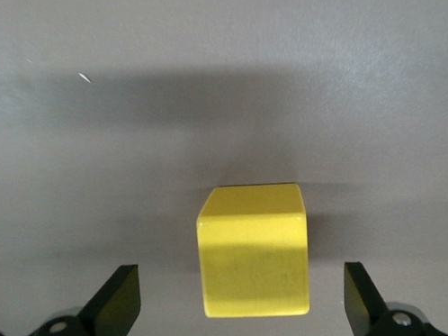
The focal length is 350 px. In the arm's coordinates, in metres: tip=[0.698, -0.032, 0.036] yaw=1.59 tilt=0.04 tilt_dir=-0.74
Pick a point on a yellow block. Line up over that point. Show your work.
Yellow block: at (253, 251)
Going straight down, the gripper lands at: (241, 269)
Offset right in the image ≈ 0.006 m
Offset up in the image ≈ 0.011 m
Image right, in the arm's axes = (cos(yaw), sin(yaw)) = (cos(1.59), sin(1.59)) = (-0.019, 1.000)
Image up, in the arm's axes = (-sin(yaw), cos(yaw)) = (-1.000, -0.019)
Move = offset right × image right + offset up × image up = 0.006 × (-0.019, 1.000) + 0.011 × (-1.000, -0.019) = (-0.011, 0.006) m
New position = tip + move = (0.698, -0.032) + (-0.011, 0.006) = (0.687, -0.026) m
Length of the move = √((-0.011)² + 0.006²) = 0.013 m
Already lined up (within 0.02 m)? 0.013 < 0.02, so yes
